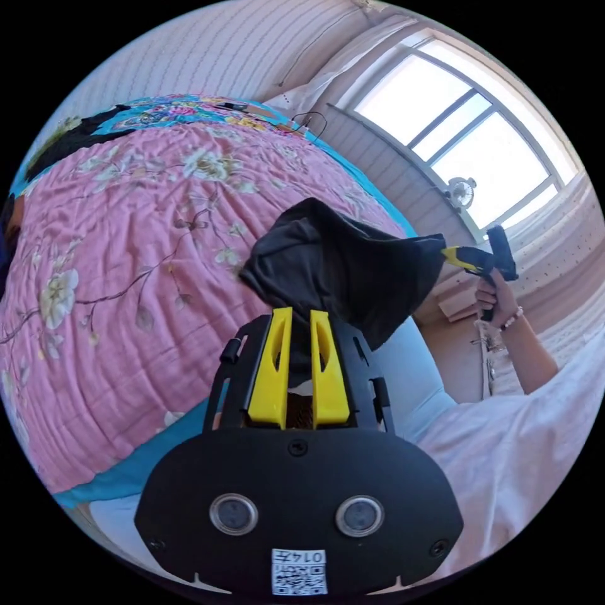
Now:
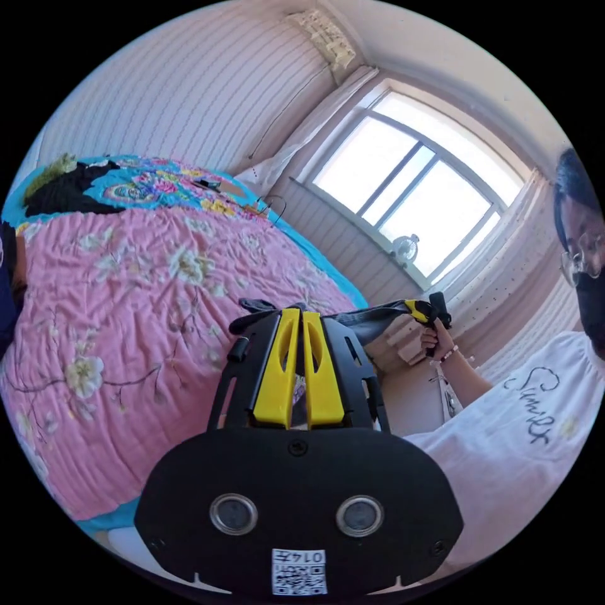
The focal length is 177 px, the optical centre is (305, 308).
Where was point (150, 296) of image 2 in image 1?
[156, 195]
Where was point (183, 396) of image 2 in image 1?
[180, 314]
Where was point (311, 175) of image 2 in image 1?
[352, 103]
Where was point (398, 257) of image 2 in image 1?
[453, 199]
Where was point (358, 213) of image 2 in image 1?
[409, 146]
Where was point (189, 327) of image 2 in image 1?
[201, 222]
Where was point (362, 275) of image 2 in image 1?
[414, 210]
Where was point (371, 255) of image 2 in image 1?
[423, 191]
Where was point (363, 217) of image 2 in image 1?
[414, 150]
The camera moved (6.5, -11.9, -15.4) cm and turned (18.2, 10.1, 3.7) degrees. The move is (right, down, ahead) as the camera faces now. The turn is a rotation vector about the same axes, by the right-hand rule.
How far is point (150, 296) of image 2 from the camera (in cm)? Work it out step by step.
Match in image 1: (156, 195)
Lens distortion: too large to triangulate
Estimated depth ≈ 43.5 cm
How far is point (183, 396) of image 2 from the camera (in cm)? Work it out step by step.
Match in image 1: (180, 314)
Lens distortion: too large to triangulate
Estimated depth ≈ 33.4 cm
